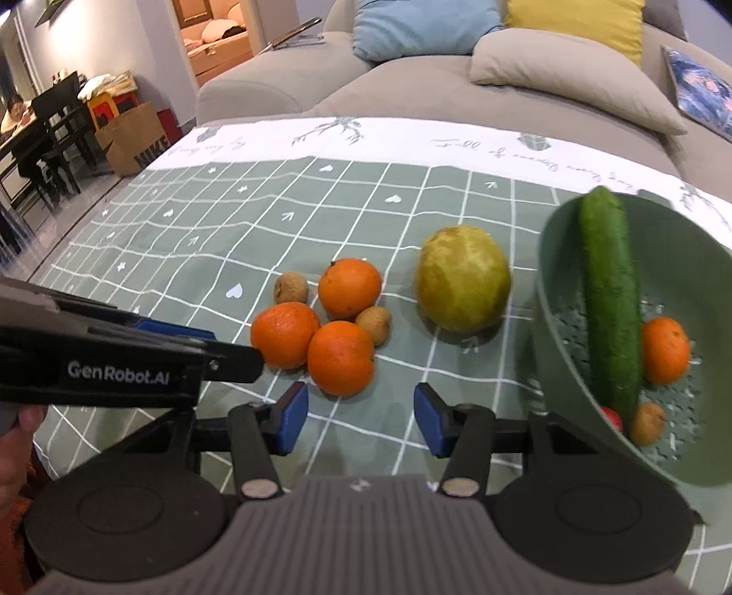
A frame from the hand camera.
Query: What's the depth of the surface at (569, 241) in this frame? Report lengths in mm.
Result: 189
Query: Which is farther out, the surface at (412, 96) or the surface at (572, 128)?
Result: surface at (412, 96)
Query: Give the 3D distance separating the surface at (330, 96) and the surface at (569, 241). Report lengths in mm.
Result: 614
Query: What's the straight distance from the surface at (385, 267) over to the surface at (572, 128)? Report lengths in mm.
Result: 430
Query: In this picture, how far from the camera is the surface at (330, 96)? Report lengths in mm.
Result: 612
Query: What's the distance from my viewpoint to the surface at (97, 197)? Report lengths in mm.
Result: 1608
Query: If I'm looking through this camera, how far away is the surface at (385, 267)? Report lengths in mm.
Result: 265
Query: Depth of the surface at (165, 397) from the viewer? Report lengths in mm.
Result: 89
